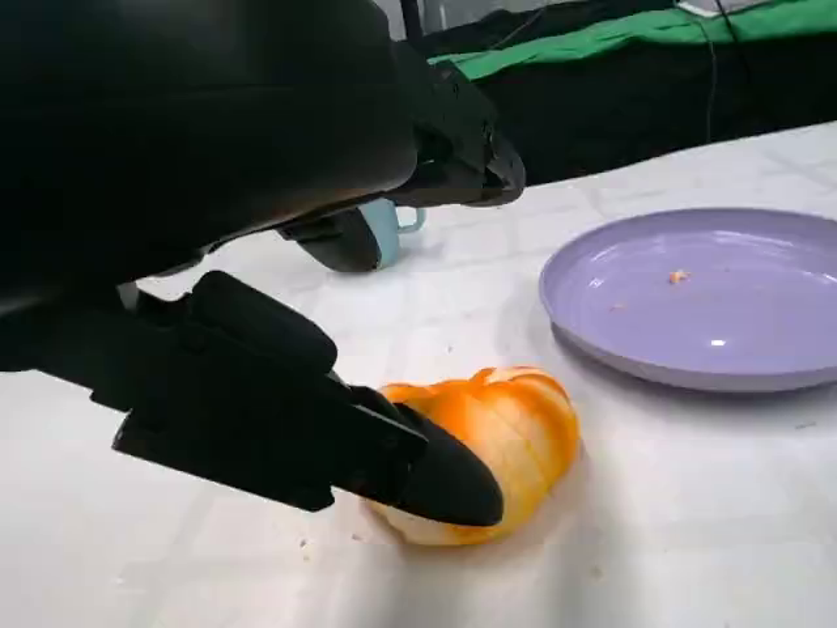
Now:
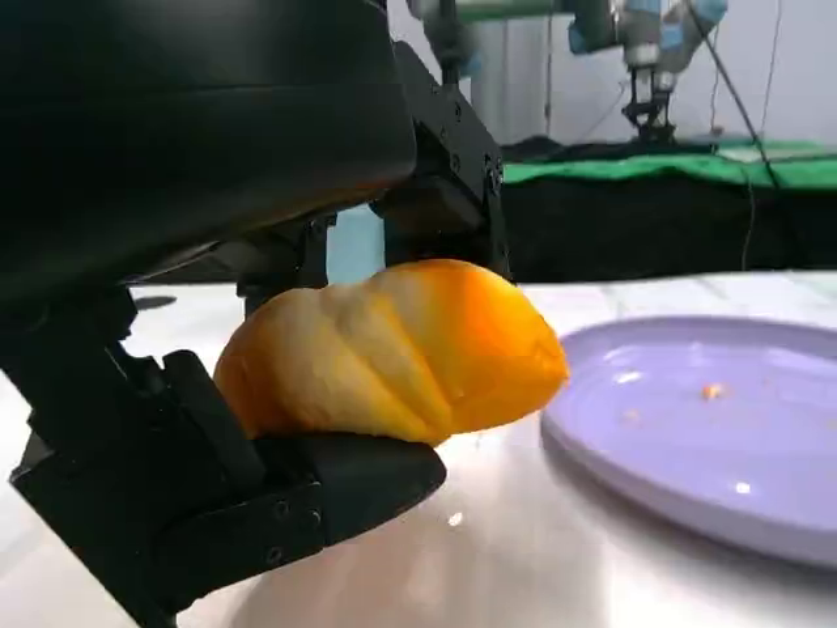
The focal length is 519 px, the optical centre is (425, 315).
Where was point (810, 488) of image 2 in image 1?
[744, 342]
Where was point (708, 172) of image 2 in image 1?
[669, 36]
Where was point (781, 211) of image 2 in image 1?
[741, 64]
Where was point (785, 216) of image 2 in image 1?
[745, 69]
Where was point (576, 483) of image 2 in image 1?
[584, 365]
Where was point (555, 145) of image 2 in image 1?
[515, 20]
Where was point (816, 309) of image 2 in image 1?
[765, 177]
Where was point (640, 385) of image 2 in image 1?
[623, 279]
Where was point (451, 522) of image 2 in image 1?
hidden
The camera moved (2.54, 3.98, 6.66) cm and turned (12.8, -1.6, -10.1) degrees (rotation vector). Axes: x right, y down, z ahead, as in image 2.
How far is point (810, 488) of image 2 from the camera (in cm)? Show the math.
Same point in image 1: (744, 342)
Lens distortion: small
With the camera's turn undone = (744, 342) rotated by (-12.8, 1.6, 10.1) degrees = (760, 525)
Parallax in x = 760 - 810 = -50 px
Pixels from centre = 760 - 425 = 335 px
Depth = (focal length · move right - pixels from centre · move ahead) / parallax = (519 · 2.54 - 335 · 6.66) / (-50) = (1318.26 - 2231.1) / (-50) = -912.84 / (-50) = 18.3 cm
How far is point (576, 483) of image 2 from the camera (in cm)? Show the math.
Same point in image 1: (584, 365)
Lens distortion: small
With the camera's turn undone = (584, 365) rotated by (-12.8, 1.6, 10.1) degrees = (587, 518)
Parallax in y = 518 - 483 = 35 px
Pixels from centre = 518 - 315 = 203 px
Depth = (focal length · move down - pixels from centre · move ahead) / parallax = (519 · 3.98 - 203 · 6.66) / 35 = (2065.62 - 1351.98) / 35 = 713.64 / 35 = 20.4 cm
